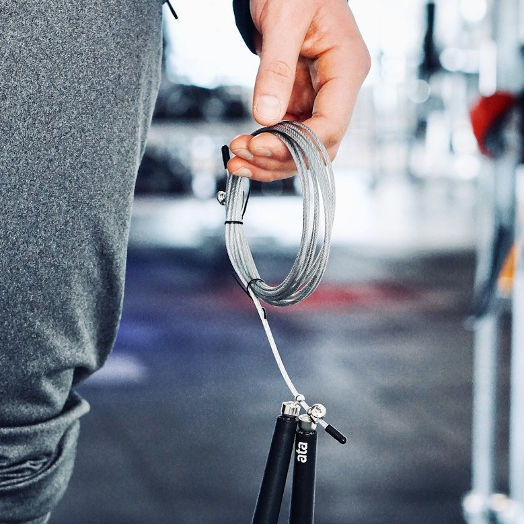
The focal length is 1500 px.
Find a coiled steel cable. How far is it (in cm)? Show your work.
Pixel: (309, 241)
Endpoints: (288, 122), (314, 422)
Size in pixels = √((314 − 288)² + (422 − 122)²) = 301 px
True size ≈ 19.3 cm
Distance from the camera = focal length × true size ÷ size in pixels = 1500 × 19.3 ÷ 301 = 96.2 cm
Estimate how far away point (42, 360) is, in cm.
99.5
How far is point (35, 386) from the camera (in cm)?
99.8
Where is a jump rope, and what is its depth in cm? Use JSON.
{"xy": [289, 418], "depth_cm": 95.1}
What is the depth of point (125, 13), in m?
0.983
